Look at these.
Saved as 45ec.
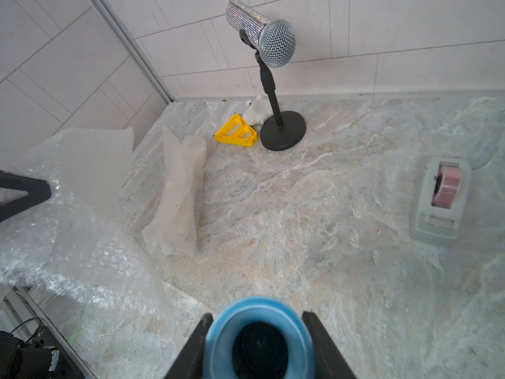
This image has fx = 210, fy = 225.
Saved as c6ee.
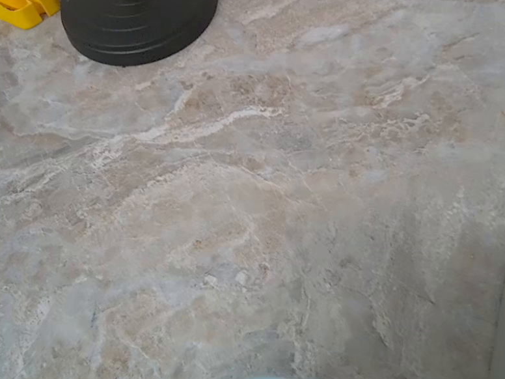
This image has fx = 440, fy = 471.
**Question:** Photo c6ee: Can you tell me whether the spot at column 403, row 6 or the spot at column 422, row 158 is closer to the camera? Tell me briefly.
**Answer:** The spot at column 422, row 158 is closer.

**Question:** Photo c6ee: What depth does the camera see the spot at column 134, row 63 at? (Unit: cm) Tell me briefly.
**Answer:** I'd estimate 31.3 centimeters.

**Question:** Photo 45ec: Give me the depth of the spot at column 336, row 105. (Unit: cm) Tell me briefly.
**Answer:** 52.3 centimeters or so.

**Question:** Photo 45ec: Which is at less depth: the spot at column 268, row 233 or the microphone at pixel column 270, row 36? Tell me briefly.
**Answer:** It's the microphone at pixel column 270, row 36.

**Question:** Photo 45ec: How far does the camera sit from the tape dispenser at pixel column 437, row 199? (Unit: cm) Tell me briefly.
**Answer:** Maybe 29.6 centimeters.

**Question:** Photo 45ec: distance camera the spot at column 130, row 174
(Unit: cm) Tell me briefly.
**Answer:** About 69.3 centimeters.

